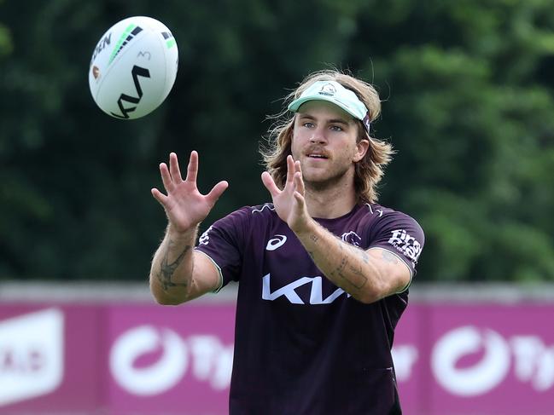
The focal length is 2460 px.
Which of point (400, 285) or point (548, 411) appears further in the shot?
point (548, 411)

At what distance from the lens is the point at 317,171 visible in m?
10.5

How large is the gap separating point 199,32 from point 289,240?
2789 centimetres

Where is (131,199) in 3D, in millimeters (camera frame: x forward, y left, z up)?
(41687, 2476, 130)

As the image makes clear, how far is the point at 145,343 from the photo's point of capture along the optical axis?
26719 millimetres

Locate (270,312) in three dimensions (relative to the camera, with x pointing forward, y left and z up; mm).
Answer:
(10234, 28, -437)

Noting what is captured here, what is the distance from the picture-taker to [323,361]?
33.0 ft

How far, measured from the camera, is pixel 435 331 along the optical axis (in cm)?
2731

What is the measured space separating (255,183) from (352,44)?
2.94 m

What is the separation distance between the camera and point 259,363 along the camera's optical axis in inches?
400

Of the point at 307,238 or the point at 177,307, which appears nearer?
the point at 307,238

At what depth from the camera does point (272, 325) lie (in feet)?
33.4

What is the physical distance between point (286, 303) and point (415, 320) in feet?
56.5

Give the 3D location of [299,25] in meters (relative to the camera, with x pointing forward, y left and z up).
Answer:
(39.28, -0.35, 2.92)

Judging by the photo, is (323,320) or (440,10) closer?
(323,320)

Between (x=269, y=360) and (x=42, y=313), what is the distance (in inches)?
655

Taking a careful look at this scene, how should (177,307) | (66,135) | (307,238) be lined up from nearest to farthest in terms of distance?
1. (307,238)
2. (177,307)
3. (66,135)

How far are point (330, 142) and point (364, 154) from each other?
1.70ft

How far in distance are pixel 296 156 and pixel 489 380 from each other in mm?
16814

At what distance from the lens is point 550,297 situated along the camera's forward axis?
91.3 feet

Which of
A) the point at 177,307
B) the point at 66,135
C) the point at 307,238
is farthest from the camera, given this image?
the point at 66,135

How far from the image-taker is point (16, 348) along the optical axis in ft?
85.8

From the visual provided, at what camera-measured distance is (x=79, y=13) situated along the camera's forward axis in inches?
1462
